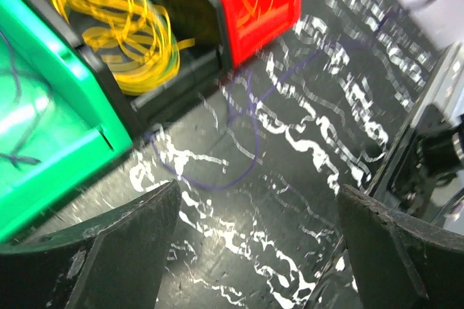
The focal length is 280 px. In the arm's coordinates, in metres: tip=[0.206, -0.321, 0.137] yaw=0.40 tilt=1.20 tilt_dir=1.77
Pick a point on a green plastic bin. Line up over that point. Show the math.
Green plastic bin: at (82, 140)
Spot straight below the gripper: (197, 209)
Error right in the picture ~ -0.094 m
Error up in the picture ~ 0.040 m
Picture right, in the arm's axes = (cos(yaw), sin(yaw)) = (cos(0.40), sin(0.40)) = (0.921, 0.389)
Picture up, in the arm's axes = (-sin(yaw), cos(yaw)) = (-0.389, 0.921)
Move = error right * picture right + error up * picture up = -0.094 * (0.921, 0.389) + 0.040 * (-0.389, 0.921) = (-0.102, 0.000) m
Target = tip + move = (0.206, -0.321) + (-0.102, 0.000) = (0.104, -0.321) m
Distance to move = sqrt((-0.102)**2 + 0.000**2) = 0.102 m
Lined up before moving (within 0.02 m)? 0.102 >= 0.02, so no
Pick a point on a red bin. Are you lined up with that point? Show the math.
Red bin: at (259, 18)
Spot straight below the gripper: (197, 209)
Error right in the picture ~ 0.039 m
Error up in the picture ~ 0.191 m
Picture right, in the arm's axes = (cos(yaw), sin(yaw)) = (cos(0.40), sin(0.40)) = (0.921, 0.389)
Picture up, in the arm's axes = (-sin(yaw), cos(yaw)) = (-0.389, 0.921)
Move = error right * picture right + error up * picture up = 0.039 * (0.921, 0.389) + 0.191 * (-0.389, 0.921) = (-0.038, 0.191) m
Target = tip + move = (0.206, -0.321) + (-0.038, 0.191) = (0.168, -0.130) m
Distance to move = sqrt((-0.038)**2 + 0.191**2) = 0.195 m
Lined up (within 0.02 m)? 0.195 >= 0.02, so no
